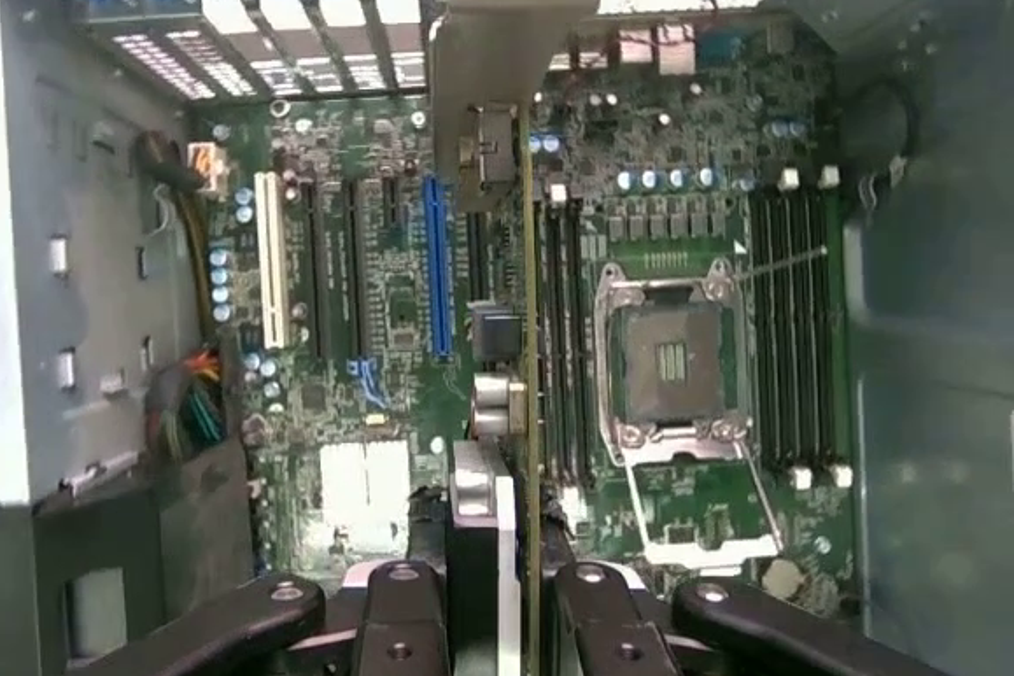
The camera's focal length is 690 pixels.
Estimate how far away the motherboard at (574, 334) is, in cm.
35.0
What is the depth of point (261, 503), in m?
0.352
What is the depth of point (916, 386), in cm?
30.0
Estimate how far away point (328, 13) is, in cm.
25.1
